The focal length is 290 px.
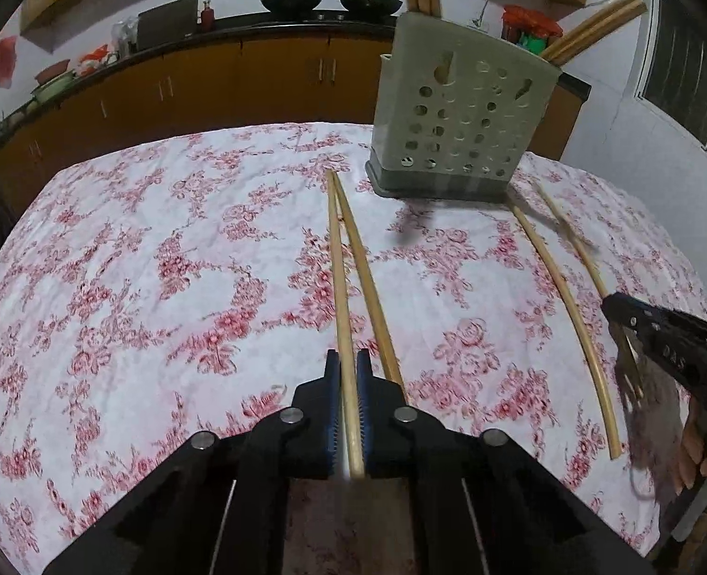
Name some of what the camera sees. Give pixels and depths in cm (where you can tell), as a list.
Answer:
- dark counter [237,28]
- pale perforated utensil holder [462,122]: 17.5 cm
- flowered tablecloth [162,272]: 15.2 cm

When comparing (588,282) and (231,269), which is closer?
(231,269)

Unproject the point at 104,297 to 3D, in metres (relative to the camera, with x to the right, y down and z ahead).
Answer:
(-0.159, 0.007, 0.134)

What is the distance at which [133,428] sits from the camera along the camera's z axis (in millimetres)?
95

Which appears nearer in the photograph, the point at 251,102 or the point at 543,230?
the point at 543,230

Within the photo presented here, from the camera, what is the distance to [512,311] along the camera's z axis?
0.160 m

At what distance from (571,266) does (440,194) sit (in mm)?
133

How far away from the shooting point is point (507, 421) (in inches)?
4.64

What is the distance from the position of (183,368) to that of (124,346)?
43 millimetres

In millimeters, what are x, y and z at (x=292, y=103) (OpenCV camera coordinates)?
(-273, -841, 1113)

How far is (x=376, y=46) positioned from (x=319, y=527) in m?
1.434

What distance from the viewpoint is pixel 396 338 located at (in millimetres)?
143

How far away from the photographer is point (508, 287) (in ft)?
0.566

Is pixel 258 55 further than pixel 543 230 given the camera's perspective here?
Yes

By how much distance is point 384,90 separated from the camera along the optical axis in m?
0.175

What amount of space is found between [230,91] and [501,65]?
1310 mm

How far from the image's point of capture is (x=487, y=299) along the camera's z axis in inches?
6.47

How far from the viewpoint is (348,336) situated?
0.139 metres
